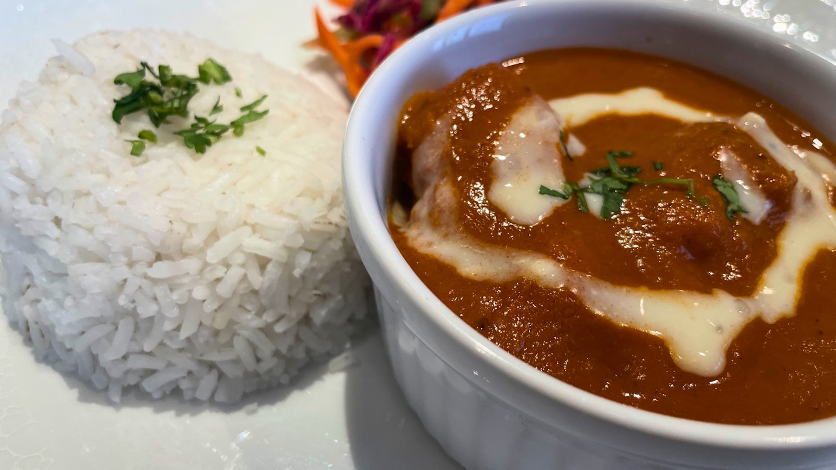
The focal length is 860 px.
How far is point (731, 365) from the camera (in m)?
0.130
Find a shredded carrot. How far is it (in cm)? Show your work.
Location: (347, 53)
Endpoints: (314, 8), (366, 79)
Size in the image = √((366 − 314)² + (79 − 8)²) = 88 px
Real size ≈ 2.2 cm
Depth = focal length × real size ÷ size in the image = 860 × 2.2 ÷ 88 = 21.5 cm
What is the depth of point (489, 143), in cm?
14.6
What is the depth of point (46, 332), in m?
0.161
